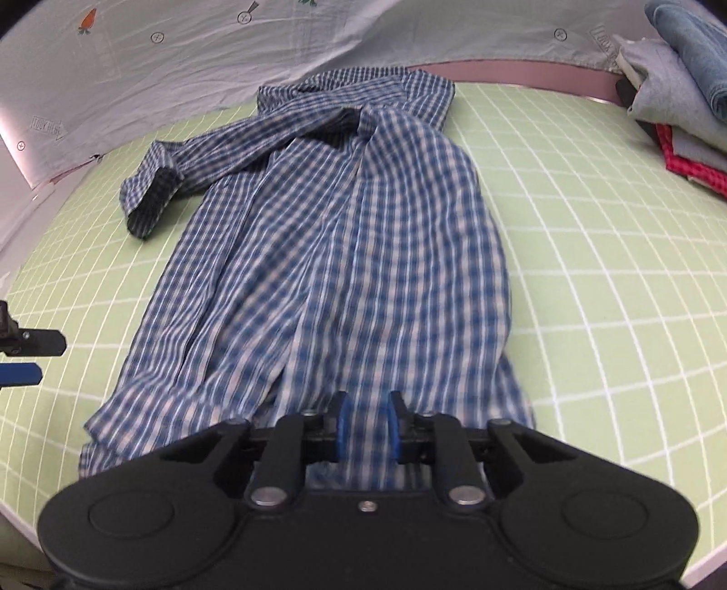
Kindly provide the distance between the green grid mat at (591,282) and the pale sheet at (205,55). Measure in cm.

69.7 cm

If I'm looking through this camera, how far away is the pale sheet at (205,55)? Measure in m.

0.432 m

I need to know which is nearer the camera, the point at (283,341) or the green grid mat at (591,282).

The point at (283,341)

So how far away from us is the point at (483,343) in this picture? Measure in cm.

15.7 cm

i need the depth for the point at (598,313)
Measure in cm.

19.5 cm

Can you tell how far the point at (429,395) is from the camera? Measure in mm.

160 mm

